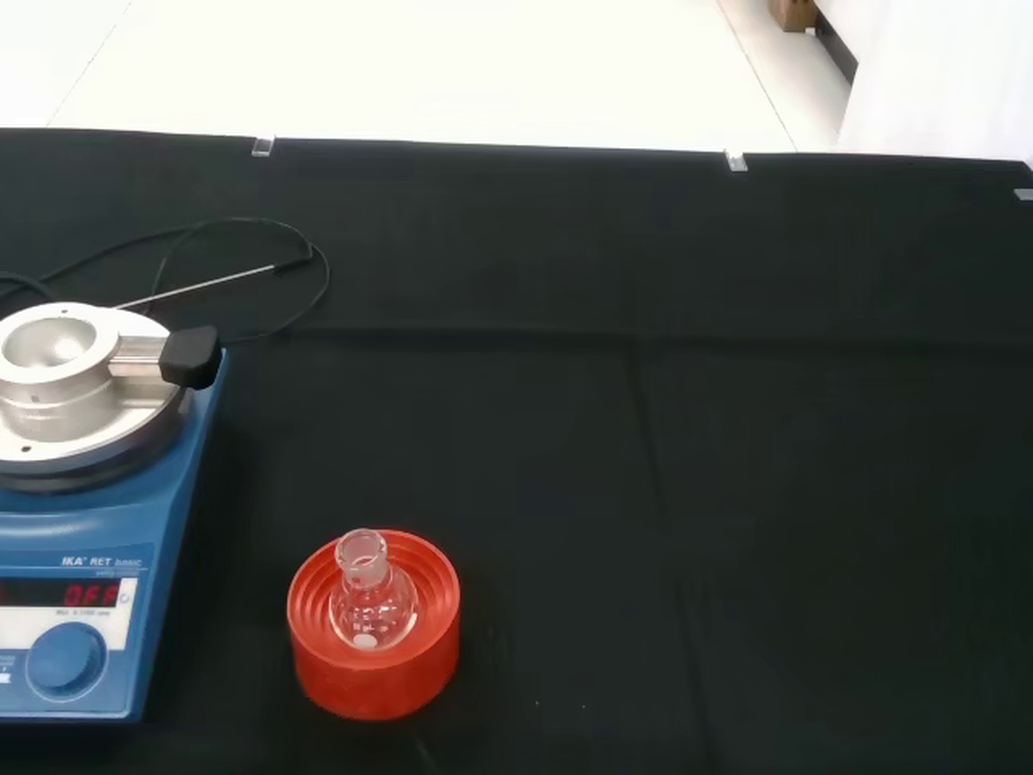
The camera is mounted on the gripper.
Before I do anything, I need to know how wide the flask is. 45 mm
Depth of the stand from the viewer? 522 mm
